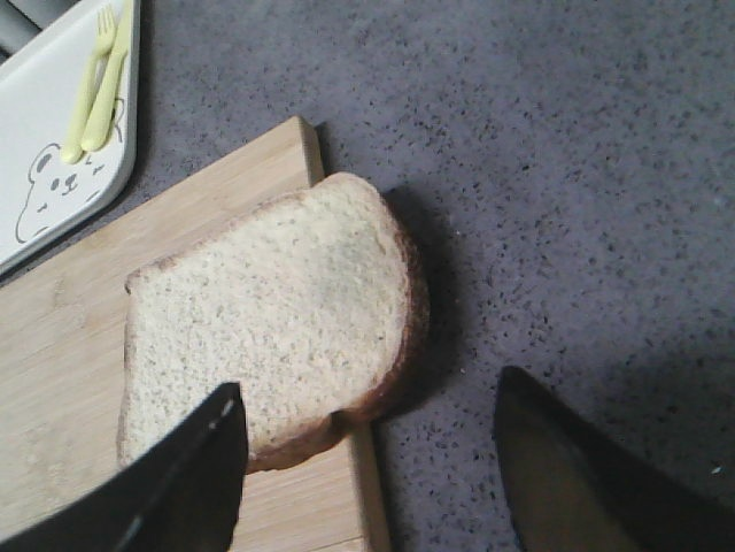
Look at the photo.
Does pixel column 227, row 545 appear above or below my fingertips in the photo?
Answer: below
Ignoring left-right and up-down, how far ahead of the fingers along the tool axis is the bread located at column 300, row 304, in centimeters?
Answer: 9.4 cm
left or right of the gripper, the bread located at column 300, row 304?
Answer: left
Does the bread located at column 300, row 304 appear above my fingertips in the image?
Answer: yes
